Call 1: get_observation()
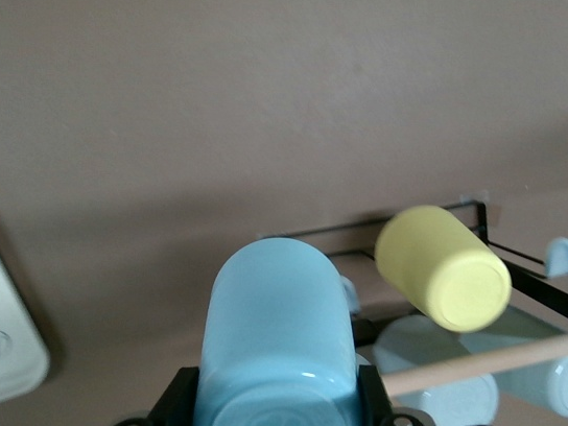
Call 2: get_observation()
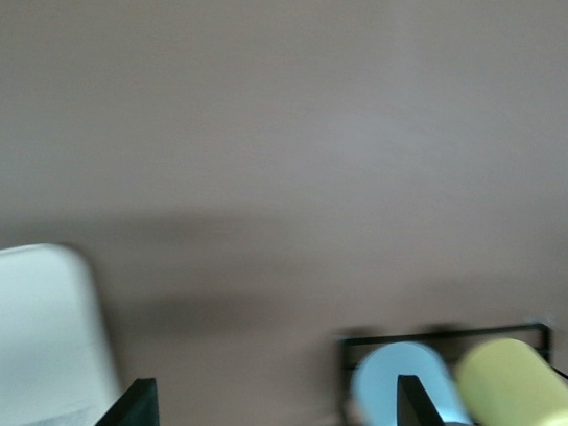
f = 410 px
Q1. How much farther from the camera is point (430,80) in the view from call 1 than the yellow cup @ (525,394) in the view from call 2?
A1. 10.1 centimeters

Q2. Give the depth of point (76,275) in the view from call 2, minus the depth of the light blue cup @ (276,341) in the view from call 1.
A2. 24.9 centimeters

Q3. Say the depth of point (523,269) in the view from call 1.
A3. 35.5 centimeters

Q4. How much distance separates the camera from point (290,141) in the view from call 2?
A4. 38.9 centimeters

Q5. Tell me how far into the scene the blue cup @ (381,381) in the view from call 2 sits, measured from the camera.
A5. 29.4 centimeters

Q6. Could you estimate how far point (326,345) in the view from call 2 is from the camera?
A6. 40.8 centimeters

